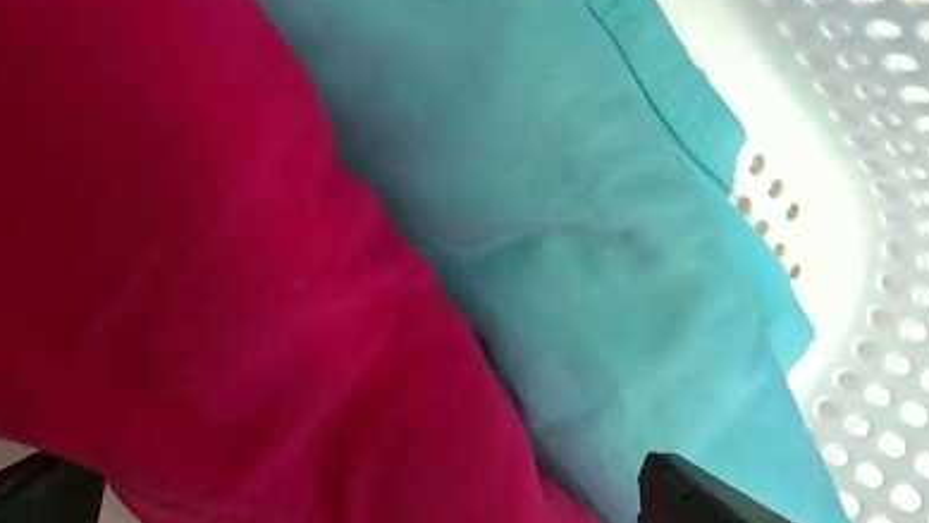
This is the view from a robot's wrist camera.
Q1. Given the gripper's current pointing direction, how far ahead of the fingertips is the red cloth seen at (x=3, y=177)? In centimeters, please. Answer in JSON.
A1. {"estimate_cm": 0.5}

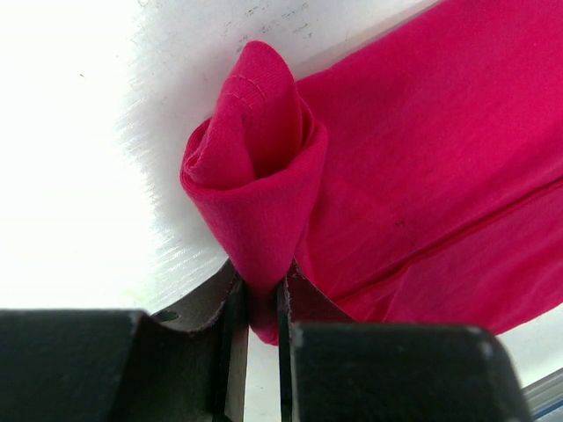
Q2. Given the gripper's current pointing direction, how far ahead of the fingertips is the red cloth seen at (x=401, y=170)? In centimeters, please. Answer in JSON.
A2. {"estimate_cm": 2.9}

